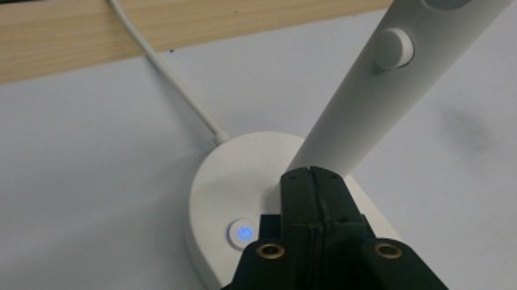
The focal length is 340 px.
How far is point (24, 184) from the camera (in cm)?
17.9
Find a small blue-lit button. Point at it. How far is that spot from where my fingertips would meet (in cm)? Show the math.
Where the fingertips would meet: at (305, 196), depth ≈ 11.4 cm
Small blue-lit button: at (242, 232), depth ≈ 16.3 cm
Forward = object depth - fingertip depth = 16.3 - 11.4 = 4.9 cm
Right of the fingertips ≈ -2.6 cm
Down from the fingertips ≈ 2.1 cm
Total distance = √(forward² + right² + down²) = √(4.9² + (-2.6)² + 2.1²) = 5.9 cm
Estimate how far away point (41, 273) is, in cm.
16.2
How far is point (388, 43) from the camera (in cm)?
8.2
